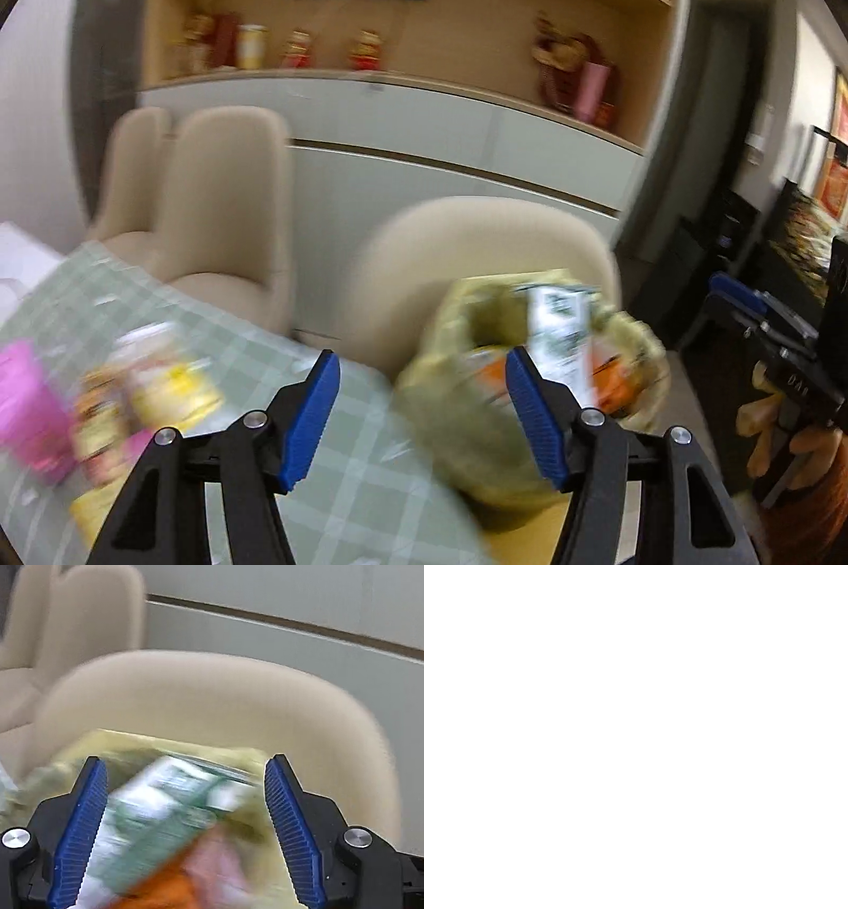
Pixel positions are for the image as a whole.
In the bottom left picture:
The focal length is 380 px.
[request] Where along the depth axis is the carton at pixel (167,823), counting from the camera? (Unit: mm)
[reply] approximately 252 mm
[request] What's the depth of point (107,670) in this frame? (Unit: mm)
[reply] approximately 351 mm
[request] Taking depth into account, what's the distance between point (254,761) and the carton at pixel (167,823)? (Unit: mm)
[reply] approximately 92 mm
